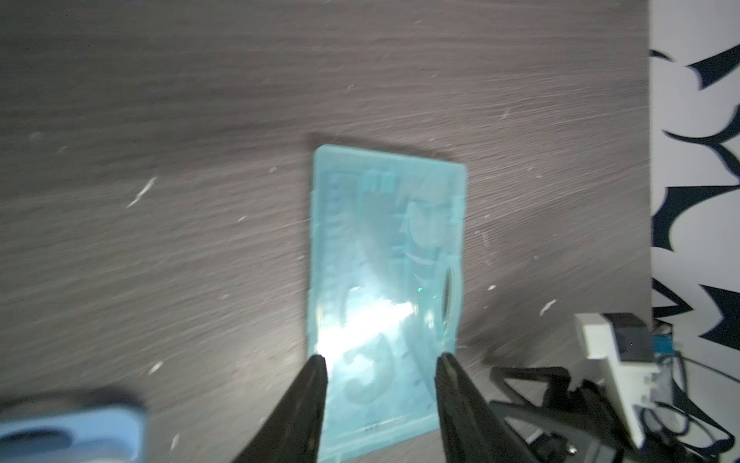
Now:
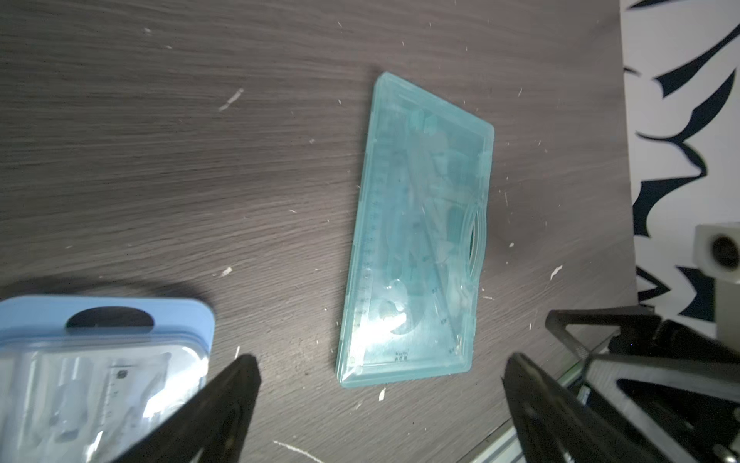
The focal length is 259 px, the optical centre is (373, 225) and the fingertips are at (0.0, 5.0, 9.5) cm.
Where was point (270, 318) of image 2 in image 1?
[210, 403]
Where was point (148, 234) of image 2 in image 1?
[65, 345]
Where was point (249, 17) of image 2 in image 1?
[153, 95]
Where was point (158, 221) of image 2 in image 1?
[74, 331]
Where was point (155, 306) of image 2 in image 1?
[75, 422]
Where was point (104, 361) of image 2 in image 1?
out of view
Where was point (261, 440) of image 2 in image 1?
out of view
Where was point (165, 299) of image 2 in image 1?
[85, 412]
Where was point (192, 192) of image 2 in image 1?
[107, 296]
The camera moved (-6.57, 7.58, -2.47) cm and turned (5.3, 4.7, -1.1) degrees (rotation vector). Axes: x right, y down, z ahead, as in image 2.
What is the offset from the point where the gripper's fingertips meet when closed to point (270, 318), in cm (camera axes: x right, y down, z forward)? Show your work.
Same point in image 1: (210, 403)
Lens distortion: small
With the camera's turn undone = (210, 403) rotated by (-5.3, -4.7, 1.1) degrees = (160, 450)
Disparity in y = 450 - 318 = 132 px
Pixels from centre = 450 - 225 = 225 px
Depth = (focal length * move down - pixels from centre * move ahead) / disparity = (259 * 7.58 - 225 * (-2.47)) / 132 = (1963.22 - (-555.75)) / 132 = 2518.97 / 132 = 19.1 cm
Right of the camera ~ -7.6 cm
Down from the camera ~ 6.5 cm
Offset = (right, down, depth) - fingertips = (-7.6, 6.5, 19.1) - (0.0, 5.0, 9.5) = (-7.6, 1.5, 9.6) cm
Between the fingers? no
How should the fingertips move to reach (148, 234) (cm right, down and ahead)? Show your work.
Same point in image 1: (65, 345)
Lens distortion: small
With the camera's turn undone = (65, 345) rotated by (-5.3, -4.7, 1.1) degrees = (-14, 385)
Disparity in x = -14 - 148 = -162 px
Pixels from centre = -14 - 373 = -387 px
Depth = (focal length * move right - pixels from centre * move ahead) / disparity = (259 * (-6.57) - (-387) * (-2.47)) / (-162) = (-1701.63 - 955.89) / (-162) = -2657.52 / (-162) = 16.4 cm
Right of the camera = (x - centre x) * depth / focal length = (148 - 373) * 16.4 / 259 = -14.2 cm
Down from the camera = (y - centre y) * depth / focal length = (234 - 225) * 16.4 / 259 = 0.6 cm
Offset = (right, down, depth) - fingertips = (-14.2, 0.6, 16.4) - (0.0, 5.0, 9.5) = (-14.2, -4.4, 6.9) cm
Between the fingers? no
